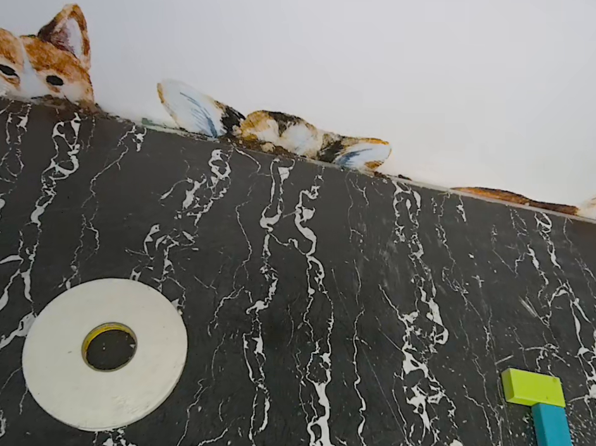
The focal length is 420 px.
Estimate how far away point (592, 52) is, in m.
0.456
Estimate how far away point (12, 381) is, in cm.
32.7
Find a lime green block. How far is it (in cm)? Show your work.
Pixel: (531, 388)
Opposite edges: (502, 384), (563, 393)
Apparent span = √((563 - 502)² + (393 - 384)²) = 62 px
True span ≈ 6.5 cm
Distance from the camera = focal length · true span / apparent span = 420 · 6.5 / 62 = 44.0 cm
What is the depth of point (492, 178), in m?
0.593
